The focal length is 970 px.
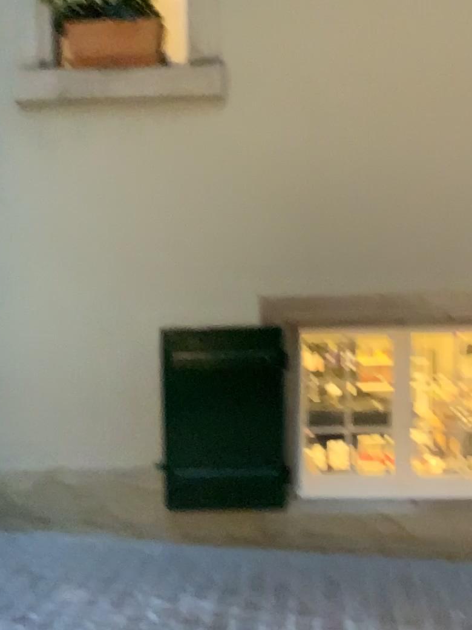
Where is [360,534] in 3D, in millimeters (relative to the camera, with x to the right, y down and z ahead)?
(555, 981, 4306)

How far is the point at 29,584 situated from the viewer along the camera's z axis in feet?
11.9

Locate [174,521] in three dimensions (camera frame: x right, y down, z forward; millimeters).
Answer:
(-275, 918, 4302)

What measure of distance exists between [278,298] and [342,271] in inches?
12.1

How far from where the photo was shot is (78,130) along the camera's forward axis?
4.33m

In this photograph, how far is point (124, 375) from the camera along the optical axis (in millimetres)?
4397

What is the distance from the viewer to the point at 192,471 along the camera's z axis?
432 centimetres

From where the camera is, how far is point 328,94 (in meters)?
4.26

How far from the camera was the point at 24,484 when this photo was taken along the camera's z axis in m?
4.42

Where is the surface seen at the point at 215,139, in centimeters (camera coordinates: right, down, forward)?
(-9, -78, 430)

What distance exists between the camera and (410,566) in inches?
160

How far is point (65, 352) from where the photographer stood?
440 cm

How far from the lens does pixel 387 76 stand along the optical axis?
423 centimetres
